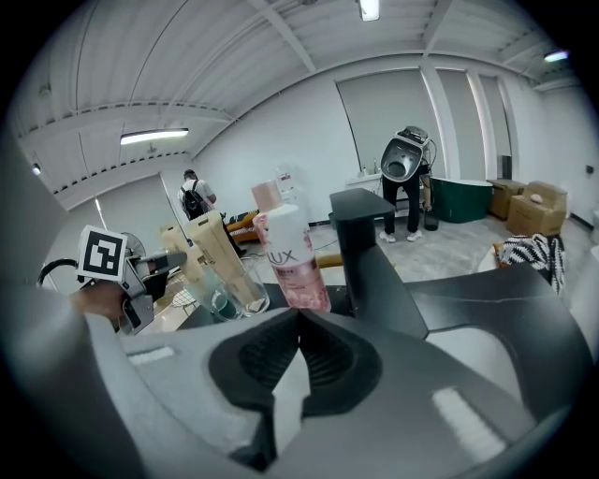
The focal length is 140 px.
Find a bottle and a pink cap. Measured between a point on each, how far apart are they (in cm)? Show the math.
Bottle: pixel (282, 230), depth ≈ 15.1 cm
Pink cap: pixel (267, 195), depth ≈ 14.5 cm
Difference across the image ≈ 4.1 cm
Depth difference = 15.1 − 14.5 = 0.6 cm
Distance = √(difference across the image² + depth difference²) = √(4.1² + 0.6²) = 4.1 cm
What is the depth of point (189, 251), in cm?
25.5
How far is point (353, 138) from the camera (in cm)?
199.5
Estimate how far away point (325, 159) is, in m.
2.300
